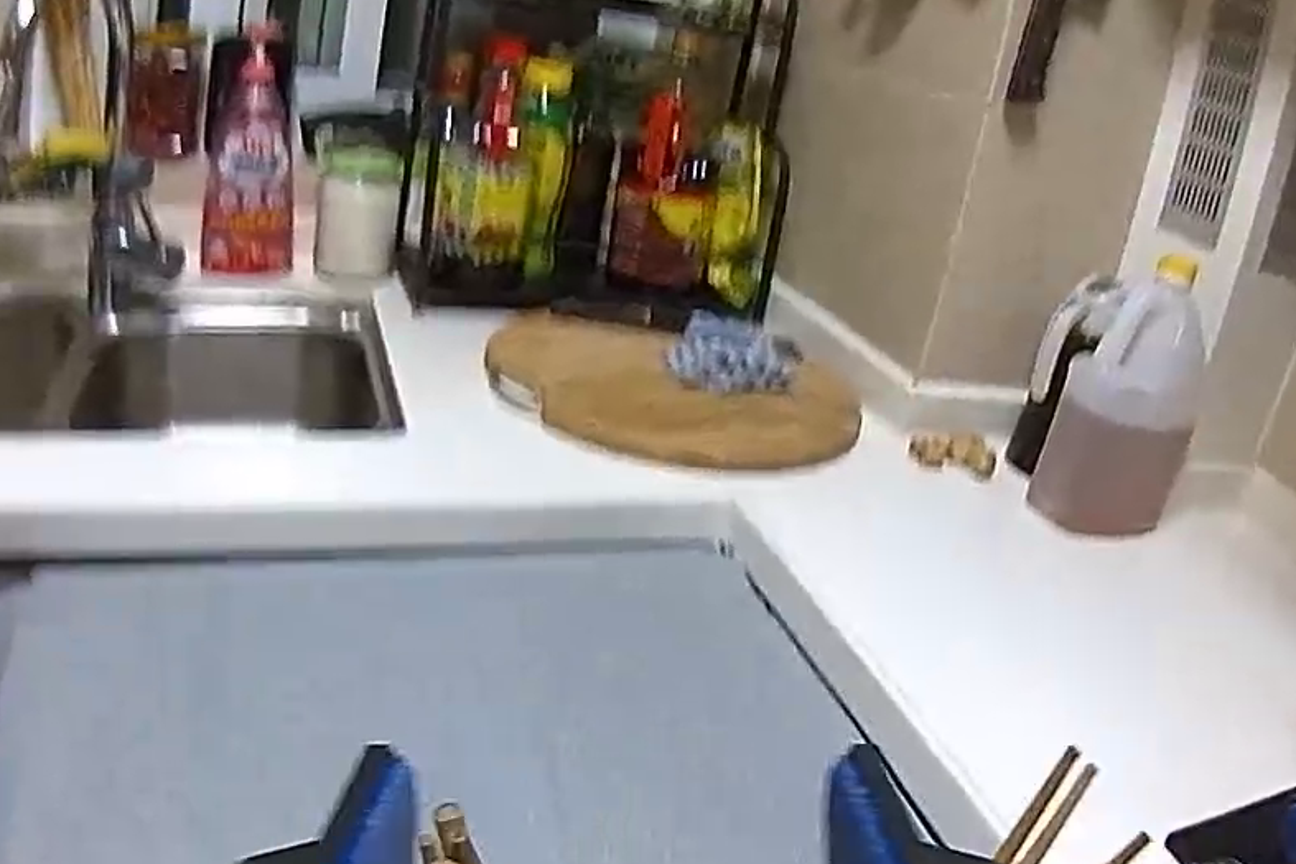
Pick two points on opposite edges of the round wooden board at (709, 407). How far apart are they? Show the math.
True size ≈ 33.7 cm
Edge pixels: (488, 363), (856, 436)
Apparent size = sqrt((856 - 488)^2 + (436 - 363)^2) = 375 px
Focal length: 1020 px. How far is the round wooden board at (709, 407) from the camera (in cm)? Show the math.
Depth = focal length * true size / apparent size = 1020 * 33.7 / 375 = 91.7 cm
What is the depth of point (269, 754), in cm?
51.5
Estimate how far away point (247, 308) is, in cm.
101.0
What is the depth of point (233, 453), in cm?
70.5
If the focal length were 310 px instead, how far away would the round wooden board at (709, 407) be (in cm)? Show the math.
Depth = focal length * true size / apparent size = 310 * 33.7 / 375 = 27.9 cm
